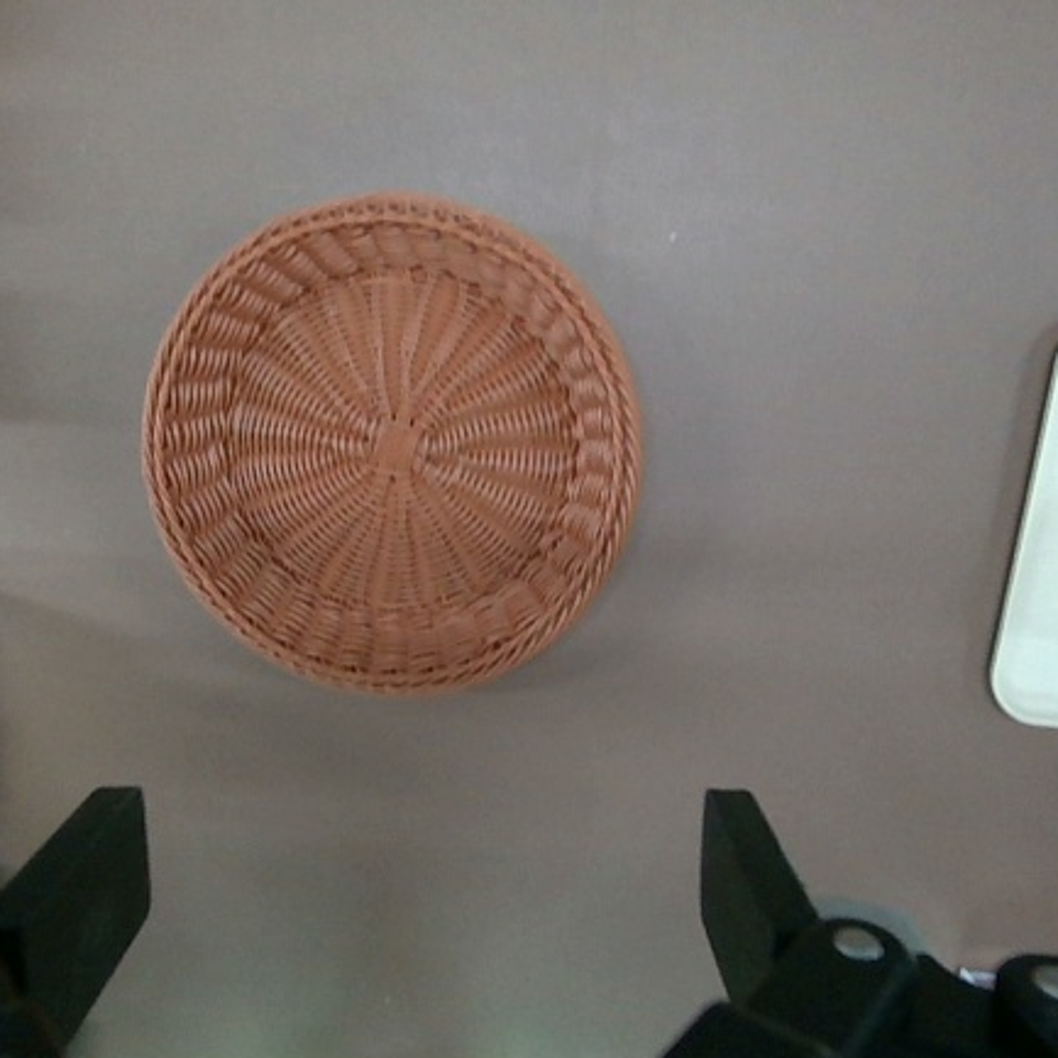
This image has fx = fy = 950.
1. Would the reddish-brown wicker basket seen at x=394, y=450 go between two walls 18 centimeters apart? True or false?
false
